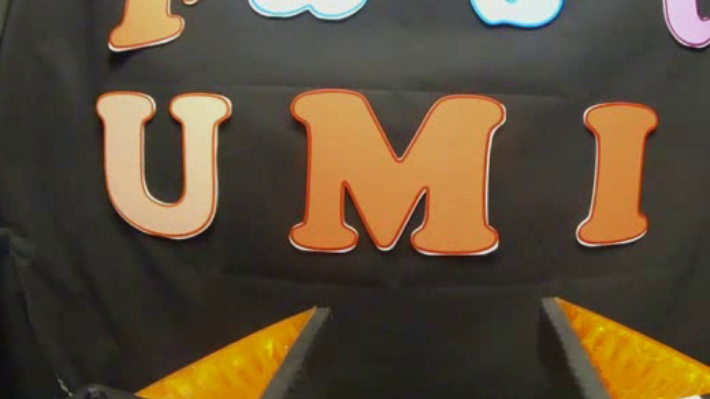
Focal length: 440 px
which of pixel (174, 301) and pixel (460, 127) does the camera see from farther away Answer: Pixel (174, 301)
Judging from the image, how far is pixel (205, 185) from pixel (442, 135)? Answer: 18 inches
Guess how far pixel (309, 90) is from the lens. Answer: 30 inches
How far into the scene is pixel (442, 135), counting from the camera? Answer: 29 inches
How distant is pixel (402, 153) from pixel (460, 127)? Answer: 4 inches
